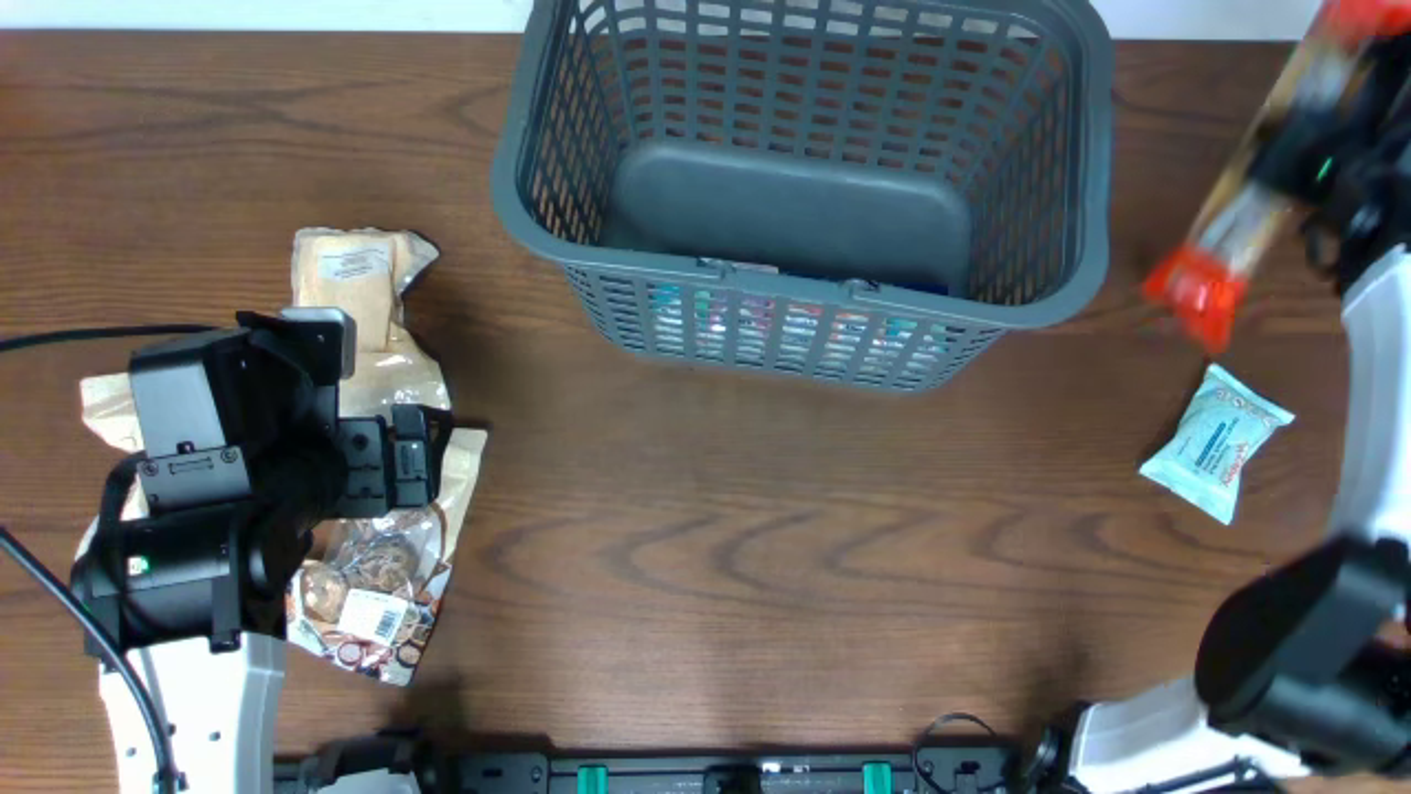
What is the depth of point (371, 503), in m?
0.623
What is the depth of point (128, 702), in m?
0.423
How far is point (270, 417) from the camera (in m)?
0.524
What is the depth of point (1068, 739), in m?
0.706
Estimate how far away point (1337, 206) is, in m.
0.558
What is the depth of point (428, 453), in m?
0.636
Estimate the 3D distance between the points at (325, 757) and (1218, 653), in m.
0.561
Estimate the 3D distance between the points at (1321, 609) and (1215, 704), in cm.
7.8
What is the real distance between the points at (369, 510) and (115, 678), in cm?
20.9
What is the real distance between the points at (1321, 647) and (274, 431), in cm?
51.2
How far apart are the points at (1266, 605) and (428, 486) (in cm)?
47.3
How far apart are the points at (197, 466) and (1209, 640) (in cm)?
51.4
